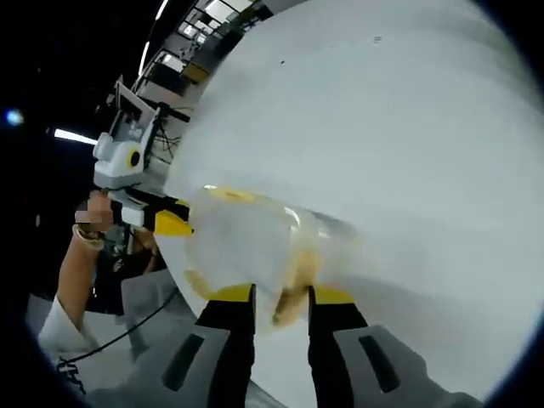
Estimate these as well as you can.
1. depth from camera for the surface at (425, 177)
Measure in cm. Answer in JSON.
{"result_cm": 12.4}
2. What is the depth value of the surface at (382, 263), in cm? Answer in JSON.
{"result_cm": 13.7}
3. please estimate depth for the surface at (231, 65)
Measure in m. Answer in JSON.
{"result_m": 0.533}
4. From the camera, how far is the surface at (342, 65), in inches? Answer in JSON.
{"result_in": 8.1}
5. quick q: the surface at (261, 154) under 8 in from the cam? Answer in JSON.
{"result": false}
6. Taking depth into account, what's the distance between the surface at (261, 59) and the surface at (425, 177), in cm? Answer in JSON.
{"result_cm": 50.6}
